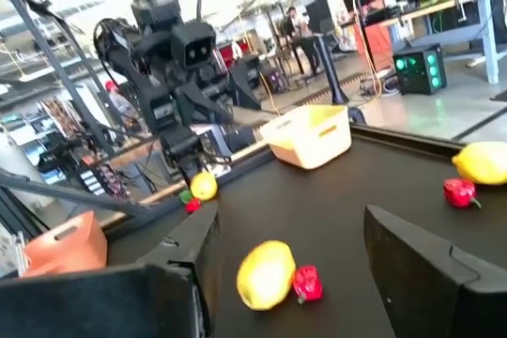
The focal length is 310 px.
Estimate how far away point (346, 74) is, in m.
4.398
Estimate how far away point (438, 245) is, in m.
0.071
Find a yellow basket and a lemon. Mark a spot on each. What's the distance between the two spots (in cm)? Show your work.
Yellow basket: at (306, 135), depth ≈ 57.5 cm
Lemon: at (489, 162), depth ≈ 34.9 cm
Gap across the image ≈ 19.8 cm
Depth gap = 57.5 − 34.9 = 22.6 cm
Distance = √(gap across the image² + depth gap²) = √(19.8² + 22.6²) = 30.0 cm
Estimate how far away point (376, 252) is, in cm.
9.2
